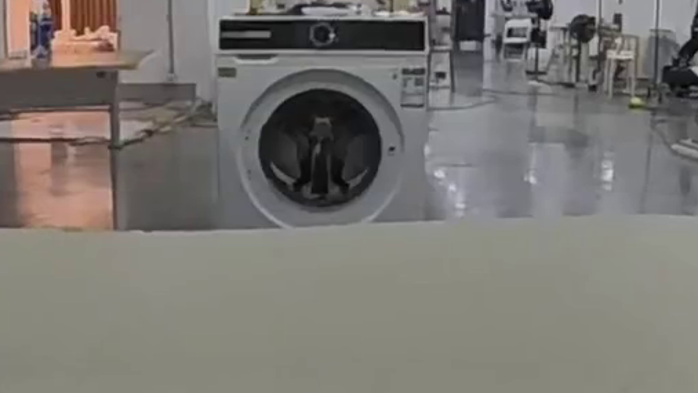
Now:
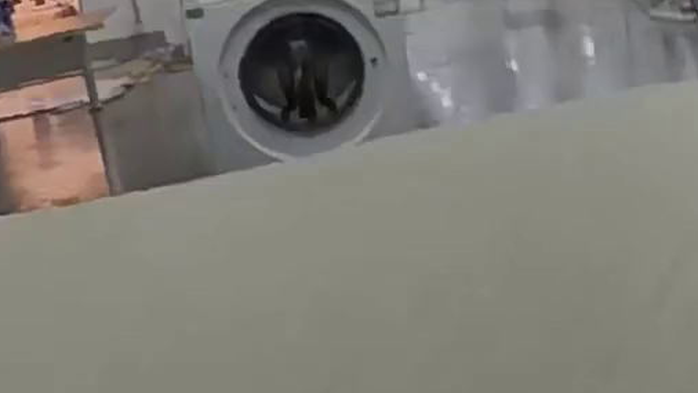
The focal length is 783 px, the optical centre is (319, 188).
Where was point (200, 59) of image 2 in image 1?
[224, 118]
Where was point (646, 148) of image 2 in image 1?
[630, 271]
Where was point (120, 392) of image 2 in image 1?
out of view
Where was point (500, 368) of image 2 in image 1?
out of view
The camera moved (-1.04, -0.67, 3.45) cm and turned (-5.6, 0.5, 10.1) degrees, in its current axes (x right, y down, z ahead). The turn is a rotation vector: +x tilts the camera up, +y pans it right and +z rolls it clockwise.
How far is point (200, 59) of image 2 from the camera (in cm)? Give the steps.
In image 1: (224, 118)
Lens distortion: small
Without the rotation = (224, 118) rotated by (5.6, -0.5, -10.1) degrees = (198, 59)
Shift in x = 198 - 200 = -2 px, too small to triangulate
Depth ≈ 208.0 cm
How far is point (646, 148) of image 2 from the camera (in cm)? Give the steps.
In image 1: (630, 271)
Lens distortion: too large to triangulate
Depth ≈ 82.1 cm
